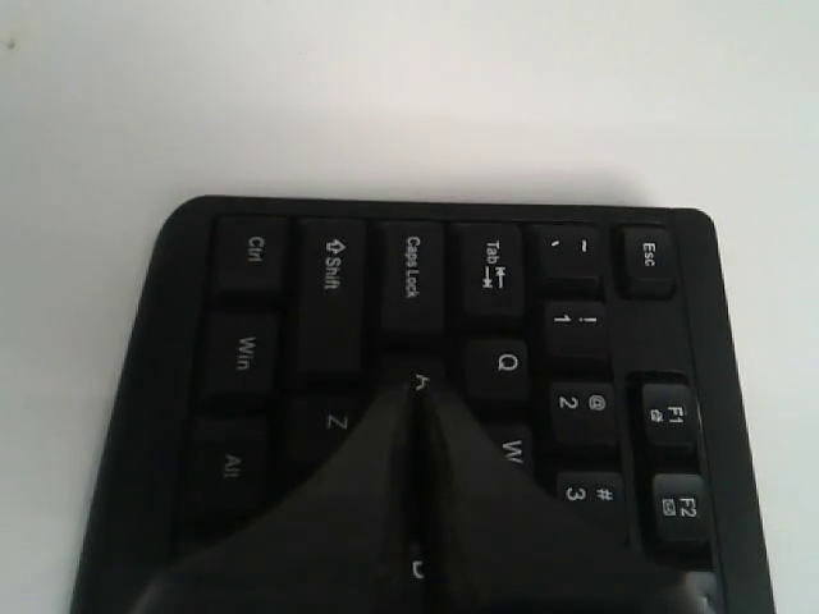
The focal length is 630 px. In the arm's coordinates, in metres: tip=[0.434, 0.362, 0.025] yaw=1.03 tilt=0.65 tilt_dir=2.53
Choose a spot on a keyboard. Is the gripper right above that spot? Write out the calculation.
Keyboard: at (334, 296)
Spot straight below the gripper: (405, 459)
Error right in the image ≈ -0.018 m
Error up in the image ≈ 0.036 m
Image right, in the arm's axes = (cos(yaw), sin(yaw)) = (cos(1.03), sin(1.03)) = (0.515, 0.857)
Image up, in the arm's axes = (-sin(yaw), cos(yaw)) = (-0.857, 0.515)
Move = error right × image right + error up × image up = -0.018 × (0.515, 0.857) + 0.036 × (-0.857, 0.515) = (-0.040, 0.003) m
Target = tip + move = (0.434, 0.362) + (-0.040, 0.003) = (0.394, 0.365) m
Length of the move = √((-0.040)² + 0.003²) = 0.040 m
Lined up (within 0.02 m)? 0.040 ≥ 0.02, so no
